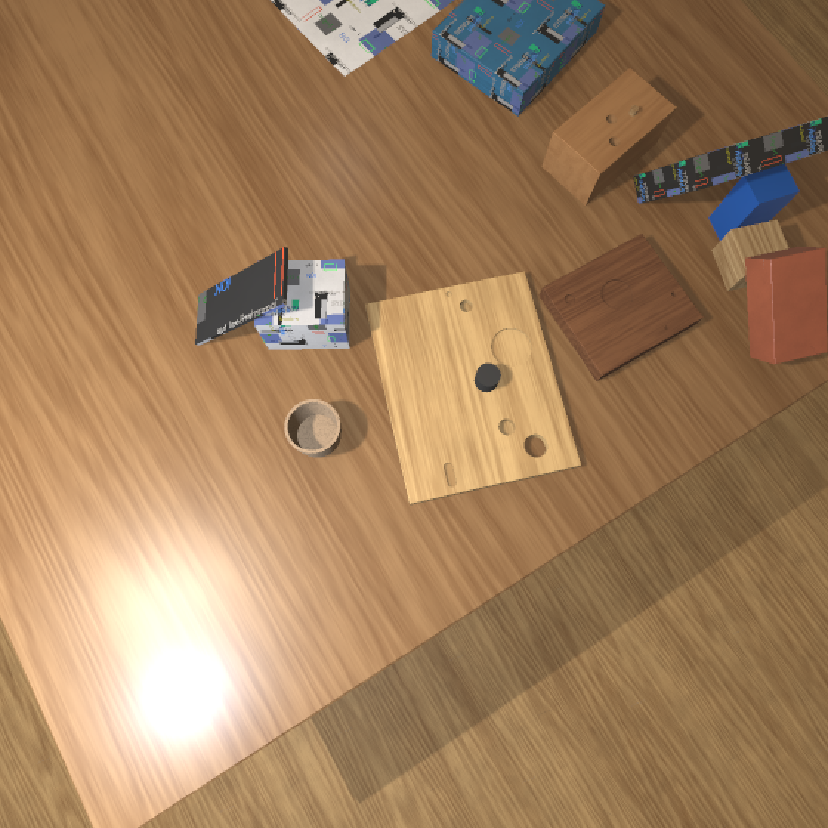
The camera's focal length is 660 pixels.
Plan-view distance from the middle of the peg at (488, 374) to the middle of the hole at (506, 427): 2.1 in
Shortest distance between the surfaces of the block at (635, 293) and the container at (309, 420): 9.9 in
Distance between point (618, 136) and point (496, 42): 7.3 in
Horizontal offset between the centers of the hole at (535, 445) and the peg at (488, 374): 3.3 in
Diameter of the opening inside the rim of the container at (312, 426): 1.9 in
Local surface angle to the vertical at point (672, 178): 0 deg
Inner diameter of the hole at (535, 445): 0.9 in
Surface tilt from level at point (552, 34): 0 deg
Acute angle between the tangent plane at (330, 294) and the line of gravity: 90 deg
